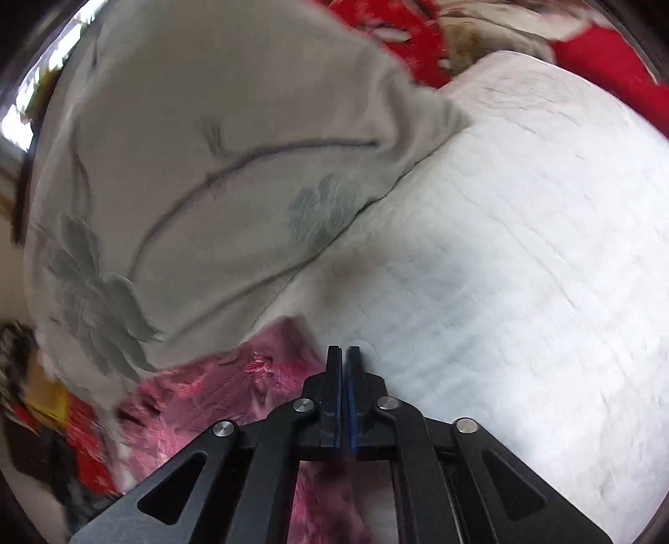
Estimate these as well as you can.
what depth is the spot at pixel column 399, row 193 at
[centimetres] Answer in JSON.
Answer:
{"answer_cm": 13.7}
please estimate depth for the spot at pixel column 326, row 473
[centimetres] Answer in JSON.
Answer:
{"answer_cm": 8.7}
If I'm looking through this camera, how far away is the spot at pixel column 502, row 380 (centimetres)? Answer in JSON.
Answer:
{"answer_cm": 7.6}
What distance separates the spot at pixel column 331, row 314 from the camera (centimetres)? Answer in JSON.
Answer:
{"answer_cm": 13.5}
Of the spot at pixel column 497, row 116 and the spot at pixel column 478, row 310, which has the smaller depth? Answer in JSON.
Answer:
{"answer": "spot at pixel column 478, row 310"}
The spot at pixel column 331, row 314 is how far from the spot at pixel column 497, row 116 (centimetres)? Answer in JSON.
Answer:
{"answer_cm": 16.2}
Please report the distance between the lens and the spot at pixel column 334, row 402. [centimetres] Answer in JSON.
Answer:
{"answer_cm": 7.8}
